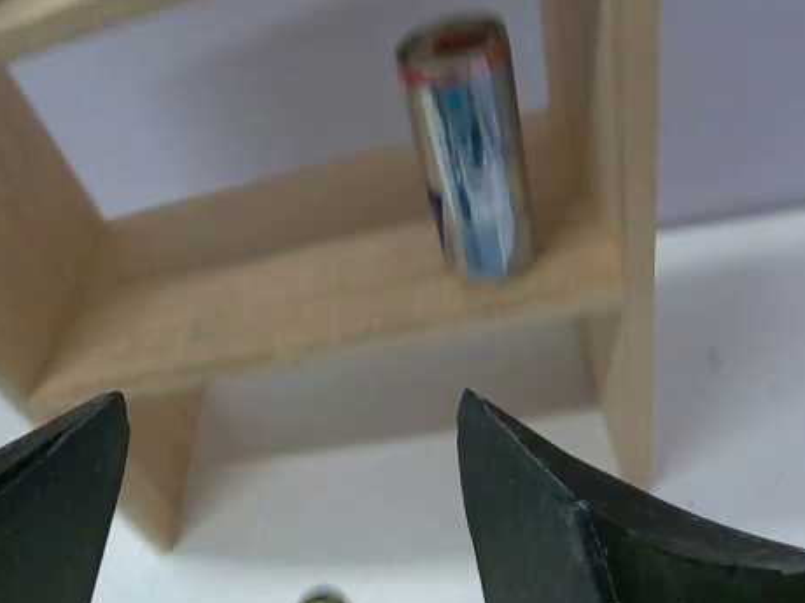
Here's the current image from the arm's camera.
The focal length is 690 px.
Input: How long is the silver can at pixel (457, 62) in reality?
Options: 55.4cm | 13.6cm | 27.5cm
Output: 13.6cm
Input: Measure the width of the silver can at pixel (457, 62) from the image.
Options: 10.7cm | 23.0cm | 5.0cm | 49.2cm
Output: 5.0cm
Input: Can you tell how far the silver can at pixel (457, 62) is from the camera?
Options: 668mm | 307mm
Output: 307mm
